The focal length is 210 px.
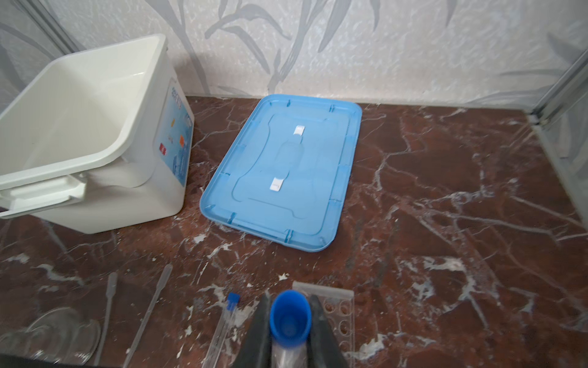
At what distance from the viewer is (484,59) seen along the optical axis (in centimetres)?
40.8

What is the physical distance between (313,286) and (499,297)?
0.234m

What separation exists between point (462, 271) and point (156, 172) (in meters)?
0.453

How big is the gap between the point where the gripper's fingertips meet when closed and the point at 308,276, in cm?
22.1

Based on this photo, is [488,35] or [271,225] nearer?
[271,225]

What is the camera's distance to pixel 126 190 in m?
0.296

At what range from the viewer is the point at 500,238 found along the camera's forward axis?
296 mm

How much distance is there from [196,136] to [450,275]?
540mm

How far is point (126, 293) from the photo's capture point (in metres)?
0.321

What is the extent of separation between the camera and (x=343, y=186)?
365 mm

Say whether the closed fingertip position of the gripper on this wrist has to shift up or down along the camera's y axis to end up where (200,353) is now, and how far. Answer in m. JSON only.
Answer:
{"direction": "down", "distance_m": 0.152}

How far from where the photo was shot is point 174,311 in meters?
0.298

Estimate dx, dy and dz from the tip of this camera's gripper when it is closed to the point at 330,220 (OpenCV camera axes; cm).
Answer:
(7.2, 0.2, 24.2)

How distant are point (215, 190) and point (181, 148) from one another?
0.361 feet

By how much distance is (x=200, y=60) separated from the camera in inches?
21.94

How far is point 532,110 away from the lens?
0.438m

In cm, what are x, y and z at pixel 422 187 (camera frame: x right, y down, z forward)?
(23.3, 0.3, 35.4)

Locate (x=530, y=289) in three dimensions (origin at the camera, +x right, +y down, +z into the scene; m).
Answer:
(0.307, 0.122, 0.260)

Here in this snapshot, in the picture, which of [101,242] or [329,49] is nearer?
[101,242]

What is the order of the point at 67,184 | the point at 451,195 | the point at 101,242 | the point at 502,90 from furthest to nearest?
the point at 502,90
the point at 101,242
the point at 451,195
the point at 67,184

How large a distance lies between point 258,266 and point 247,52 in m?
0.469

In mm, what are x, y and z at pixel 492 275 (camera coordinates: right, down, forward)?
(272, 111, 272)

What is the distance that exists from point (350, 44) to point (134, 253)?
565 millimetres

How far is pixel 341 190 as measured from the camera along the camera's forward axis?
36.2cm

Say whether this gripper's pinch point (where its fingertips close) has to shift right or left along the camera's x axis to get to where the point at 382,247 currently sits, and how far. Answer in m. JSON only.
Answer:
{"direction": "right", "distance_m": 0.144}

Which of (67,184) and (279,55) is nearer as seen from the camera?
(67,184)

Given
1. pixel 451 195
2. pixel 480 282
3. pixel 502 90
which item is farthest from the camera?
pixel 502 90
